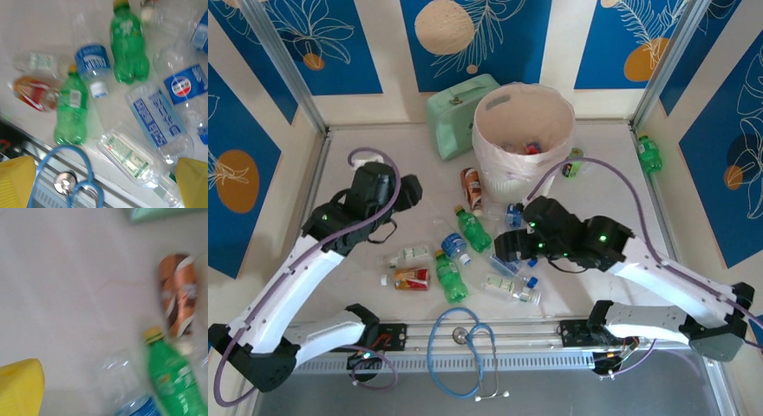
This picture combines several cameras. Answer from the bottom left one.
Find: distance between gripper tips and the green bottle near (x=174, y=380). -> 10.5 inches.
